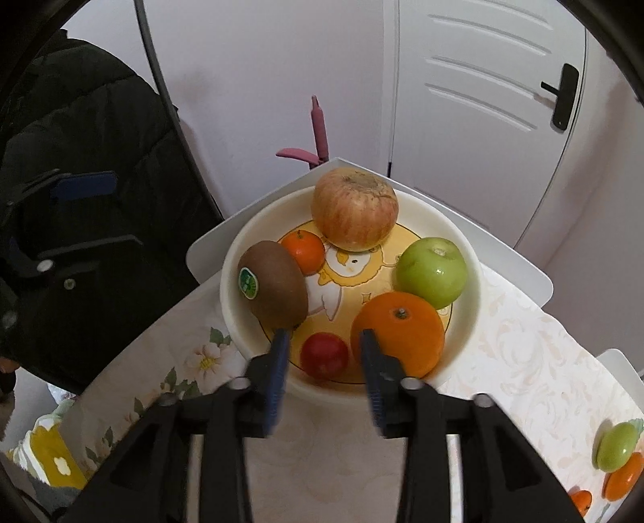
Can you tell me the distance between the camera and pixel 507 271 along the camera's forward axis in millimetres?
181

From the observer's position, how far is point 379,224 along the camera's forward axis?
17.3 cm

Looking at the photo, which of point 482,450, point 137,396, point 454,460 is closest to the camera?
point 482,450

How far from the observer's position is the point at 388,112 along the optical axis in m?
0.932

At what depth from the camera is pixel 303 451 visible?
0.128 m

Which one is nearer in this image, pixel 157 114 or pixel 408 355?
pixel 408 355

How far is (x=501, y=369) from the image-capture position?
0.145 meters

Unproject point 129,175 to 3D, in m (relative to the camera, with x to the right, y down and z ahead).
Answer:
(-0.321, -0.164, 0.292)

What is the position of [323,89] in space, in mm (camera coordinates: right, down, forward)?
(2, -630, 670)

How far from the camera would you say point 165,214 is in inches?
15.06

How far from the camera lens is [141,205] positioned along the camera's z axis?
0.328 meters

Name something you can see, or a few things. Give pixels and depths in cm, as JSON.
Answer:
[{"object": "small red fruit", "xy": [324, 353], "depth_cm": 13.7}, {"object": "green apple", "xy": [432, 272], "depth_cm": 14.7}, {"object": "bowl", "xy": [469, 322], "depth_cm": 14.6}, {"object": "kiwi", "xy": [276, 287], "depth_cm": 15.0}, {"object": "big apple", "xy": [354, 209], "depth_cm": 16.6}, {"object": "small tangerine", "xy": [303, 249], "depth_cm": 18.1}]

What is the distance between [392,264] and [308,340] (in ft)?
0.339

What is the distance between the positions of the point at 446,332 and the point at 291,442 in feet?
0.434

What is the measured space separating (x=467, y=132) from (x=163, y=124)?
102.5 centimetres

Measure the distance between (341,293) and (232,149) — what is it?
0.610 meters

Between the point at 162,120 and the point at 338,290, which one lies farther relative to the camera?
the point at 162,120

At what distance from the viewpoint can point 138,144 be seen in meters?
0.298
